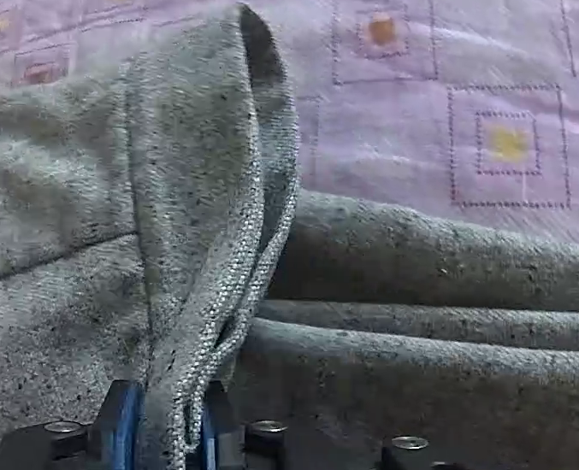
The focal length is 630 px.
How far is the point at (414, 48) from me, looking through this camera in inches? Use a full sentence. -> The point at (414, 48) has a depth from the camera of 8.4 inches.
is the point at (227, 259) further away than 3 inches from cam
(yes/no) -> Yes.
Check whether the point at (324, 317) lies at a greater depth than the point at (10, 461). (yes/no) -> Yes.
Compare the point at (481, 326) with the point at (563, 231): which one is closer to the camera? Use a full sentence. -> Of the two, the point at (481, 326) and the point at (563, 231), the one nearest the camera is the point at (481, 326).
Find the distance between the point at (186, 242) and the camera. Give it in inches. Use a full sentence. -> As far as I can tell, the point at (186, 242) is 5.8 inches from the camera.
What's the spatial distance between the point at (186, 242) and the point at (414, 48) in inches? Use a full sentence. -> The estimated distance from the point at (414, 48) to the point at (186, 242) is 4.6 inches.
